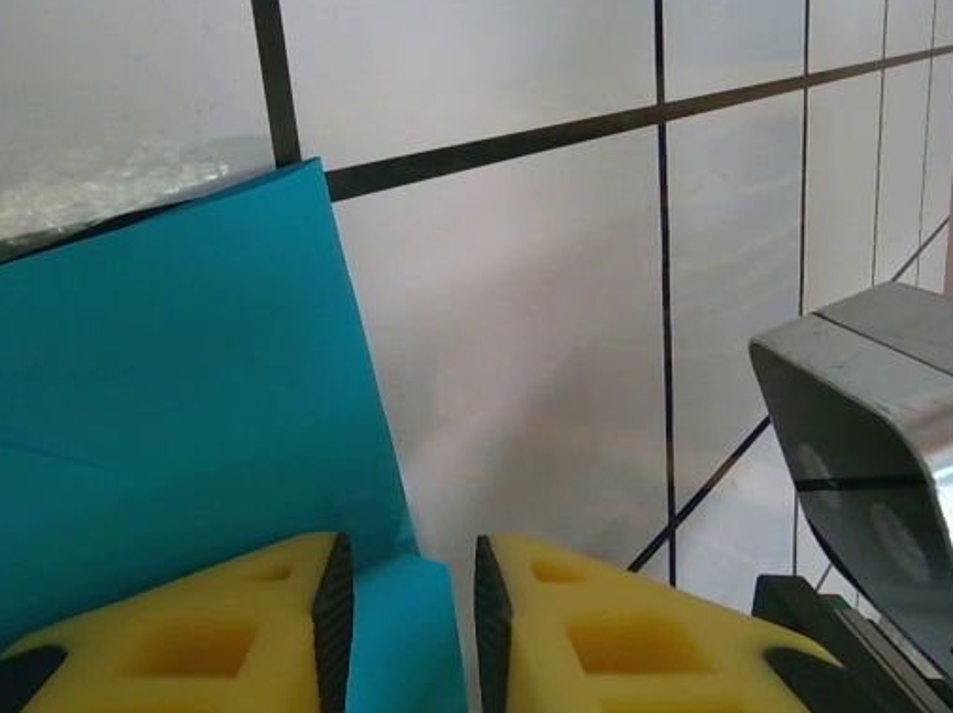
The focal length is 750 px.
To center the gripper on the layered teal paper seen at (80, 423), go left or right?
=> Looks like left.
